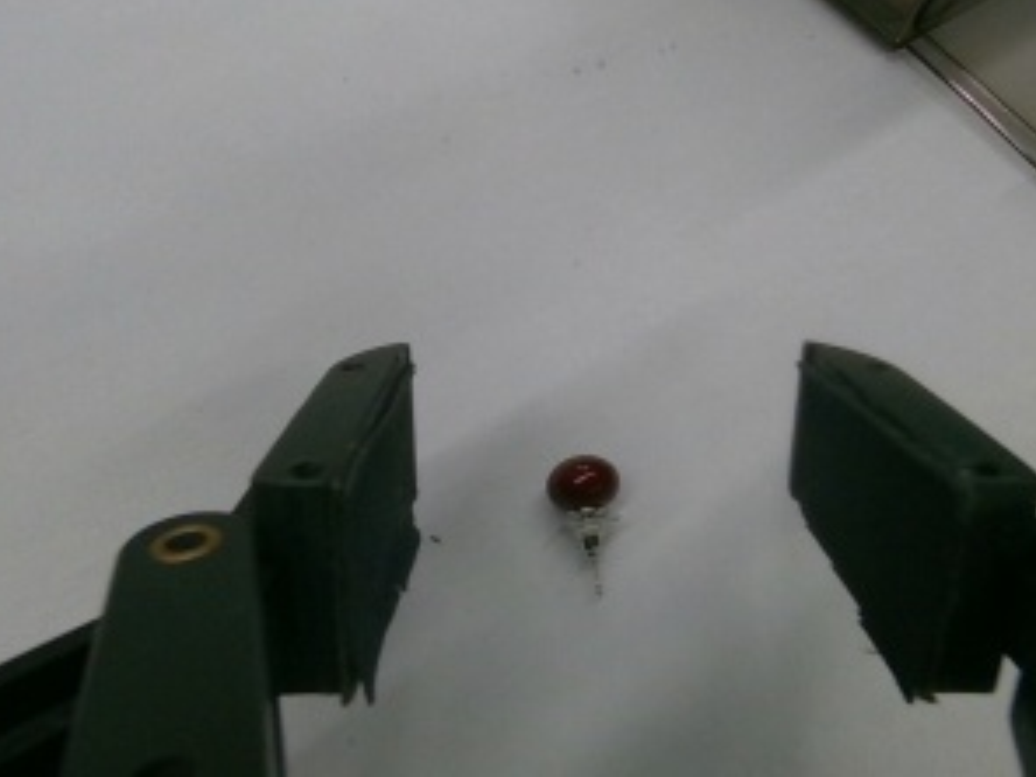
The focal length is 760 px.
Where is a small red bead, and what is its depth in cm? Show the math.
Location: (582, 477)
Endpoints: (547, 483), (617, 483)
Span in pixels = 617 − 547 = 70 px
Physical span ≈ 1.1 cm
Distance from the camera = focal length × physical span ÷ span in pixels = 760 × 1.1 ÷ 70 = 11.9 cm
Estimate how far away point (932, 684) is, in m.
0.070
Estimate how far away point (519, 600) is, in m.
0.119
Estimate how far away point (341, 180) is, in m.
0.154
